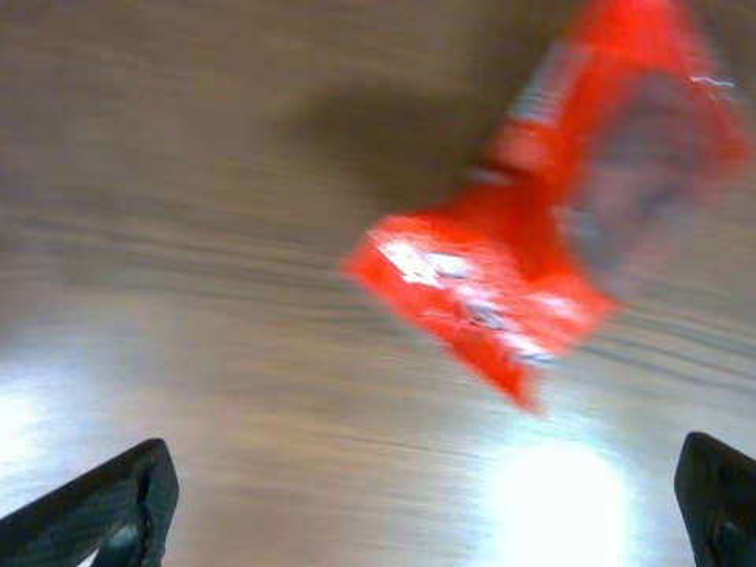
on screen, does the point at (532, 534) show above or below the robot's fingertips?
The point at (532, 534) appears below the robot's fingertips in the 2D image.
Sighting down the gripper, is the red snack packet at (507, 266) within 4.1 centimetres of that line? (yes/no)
Yes.
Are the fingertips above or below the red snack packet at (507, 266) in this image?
The fingertips appear below the red snack packet at (507, 266) in the image.
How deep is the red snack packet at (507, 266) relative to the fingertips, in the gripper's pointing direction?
About 3.9 inches along the axis.
